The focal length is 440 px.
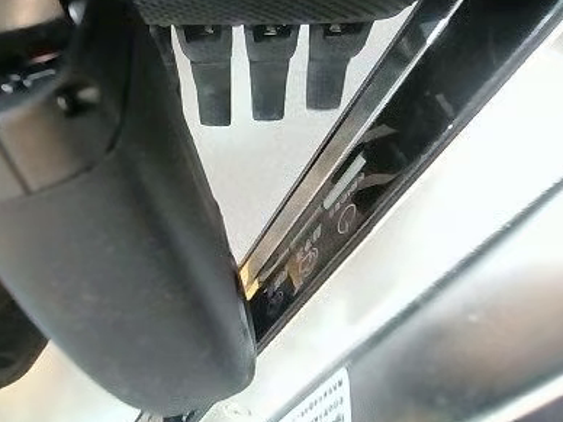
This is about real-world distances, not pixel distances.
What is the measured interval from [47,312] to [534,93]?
0.350ft

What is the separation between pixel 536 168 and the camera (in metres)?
0.10

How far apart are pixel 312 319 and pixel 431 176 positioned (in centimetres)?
6.0

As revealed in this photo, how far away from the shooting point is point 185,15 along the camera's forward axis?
81mm

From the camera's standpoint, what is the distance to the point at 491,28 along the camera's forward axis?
10.2 centimetres

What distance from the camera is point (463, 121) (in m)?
0.10

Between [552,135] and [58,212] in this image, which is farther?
[552,135]

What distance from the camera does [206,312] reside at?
0.305ft

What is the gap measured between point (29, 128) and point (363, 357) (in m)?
0.11

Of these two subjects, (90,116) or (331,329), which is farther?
(331,329)

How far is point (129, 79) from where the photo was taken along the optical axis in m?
0.06

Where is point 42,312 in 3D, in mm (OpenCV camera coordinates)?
(-46, 20, 80)

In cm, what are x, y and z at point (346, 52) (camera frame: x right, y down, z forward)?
(1.8, -4.4, 12.2)

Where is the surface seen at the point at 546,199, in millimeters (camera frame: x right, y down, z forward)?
(54, -3, 97)

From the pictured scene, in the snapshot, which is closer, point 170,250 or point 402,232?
point 170,250

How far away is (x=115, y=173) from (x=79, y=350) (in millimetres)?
48

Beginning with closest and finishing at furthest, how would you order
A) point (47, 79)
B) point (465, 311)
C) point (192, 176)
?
point (47, 79) → point (192, 176) → point (465, 311)

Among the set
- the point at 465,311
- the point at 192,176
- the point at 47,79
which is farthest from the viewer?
the point at 465,311

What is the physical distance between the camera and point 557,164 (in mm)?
95

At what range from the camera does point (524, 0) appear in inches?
3.78

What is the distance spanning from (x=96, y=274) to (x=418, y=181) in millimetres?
80

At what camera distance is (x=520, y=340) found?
0.333ft

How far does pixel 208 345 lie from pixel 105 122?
0.197 feet
